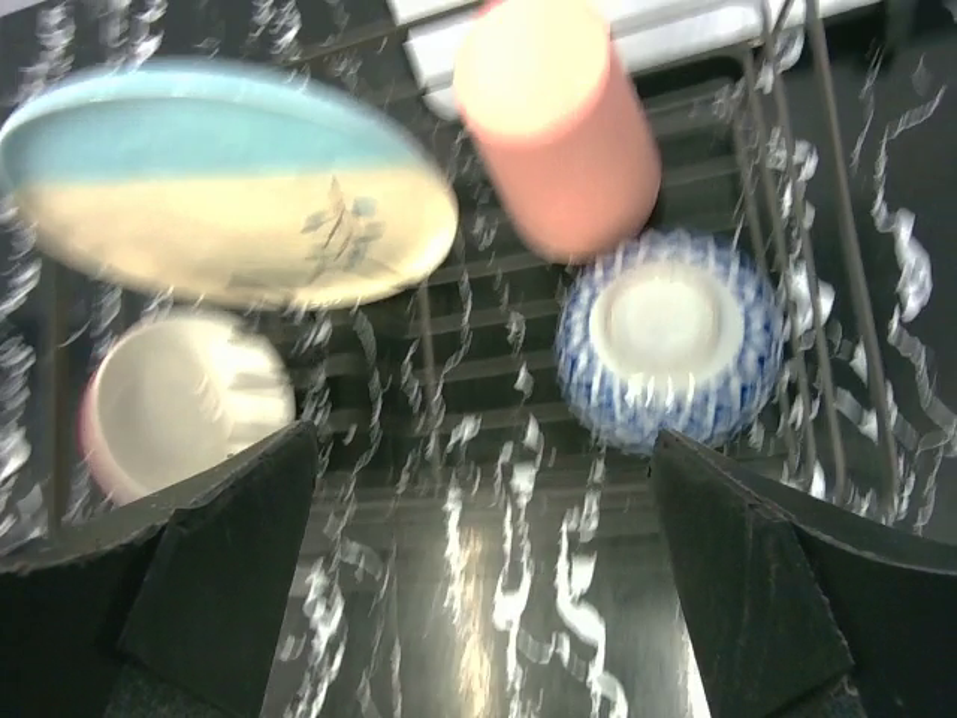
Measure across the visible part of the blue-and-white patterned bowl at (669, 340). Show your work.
Actual size ≈ 10.6 cm
Opposite edges: (557, 341), (782, 341)
Apparent size = 782 - 557 = 225 px
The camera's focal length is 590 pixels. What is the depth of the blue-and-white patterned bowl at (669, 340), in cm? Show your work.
Depth = focal length × actual size / apparent size = 590 × 10.6 / 225 = 27.8 cm
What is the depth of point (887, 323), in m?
0.30
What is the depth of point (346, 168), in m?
0.26
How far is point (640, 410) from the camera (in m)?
0.27
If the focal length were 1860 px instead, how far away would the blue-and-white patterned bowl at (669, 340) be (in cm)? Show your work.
Depth = focal length × actual size / apparent size = 1860 × 10.6 / 225 = 87.6 cm
